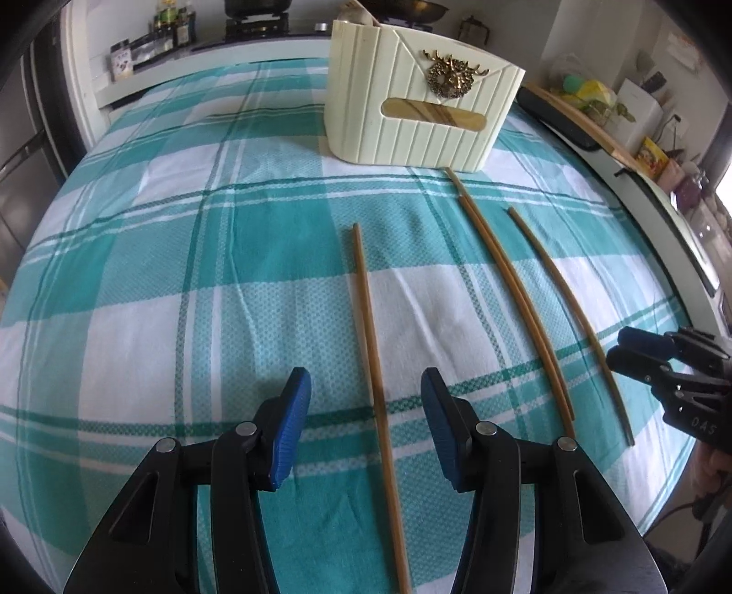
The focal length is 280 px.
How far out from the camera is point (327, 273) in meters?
0.160

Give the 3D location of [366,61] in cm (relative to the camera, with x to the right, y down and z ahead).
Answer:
(0.2, -16.8, 14.4)

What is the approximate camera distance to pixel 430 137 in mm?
207

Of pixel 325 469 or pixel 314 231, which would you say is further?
pixel 314 231

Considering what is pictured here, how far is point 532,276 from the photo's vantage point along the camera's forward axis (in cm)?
18.6

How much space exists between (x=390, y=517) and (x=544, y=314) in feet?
0.526

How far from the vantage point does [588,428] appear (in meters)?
0.128

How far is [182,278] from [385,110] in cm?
18.7

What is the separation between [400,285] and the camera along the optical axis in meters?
0.163

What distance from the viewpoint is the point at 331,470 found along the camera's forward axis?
4.23 inches

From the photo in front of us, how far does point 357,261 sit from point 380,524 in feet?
0.465

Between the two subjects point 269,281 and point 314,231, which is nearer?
point 269,281

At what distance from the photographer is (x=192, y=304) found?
13.8 centimetres

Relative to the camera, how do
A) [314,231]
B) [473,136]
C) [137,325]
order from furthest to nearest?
[473,136] > [314,231] > [137,325]

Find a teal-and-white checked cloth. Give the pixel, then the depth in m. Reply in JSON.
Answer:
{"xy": [182, 273], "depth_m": 0.147}

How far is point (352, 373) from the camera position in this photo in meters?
0.132

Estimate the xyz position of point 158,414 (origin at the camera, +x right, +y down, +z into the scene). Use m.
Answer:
(-0.102, 0.056, 0.104)

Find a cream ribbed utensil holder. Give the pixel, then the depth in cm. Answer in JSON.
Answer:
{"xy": [425, 105], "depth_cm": 18.0}
